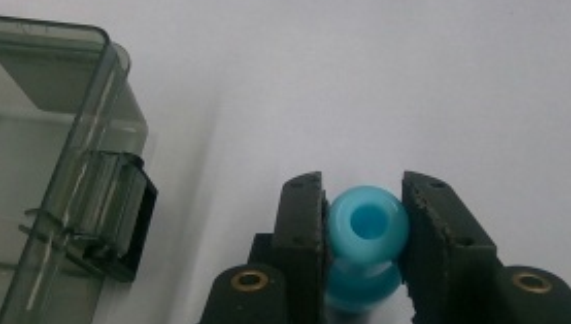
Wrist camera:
Point to the blue spool, then give the depth in centimeters.
column 363, row 244, 7.9 cm
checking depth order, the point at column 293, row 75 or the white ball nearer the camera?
I can't answer that: there isn't a white ball in the photo.
Looking at this photo, what's the depth of the point at column 534, row 232 in centimeters?
13.1 cm.
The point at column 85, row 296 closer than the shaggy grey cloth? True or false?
I can't tell, because I don't see any shaggy grey cloth.
how far away is the point at column 456, row 13 from the camera in this shot
I need it in centimeters.
17.4 cm.
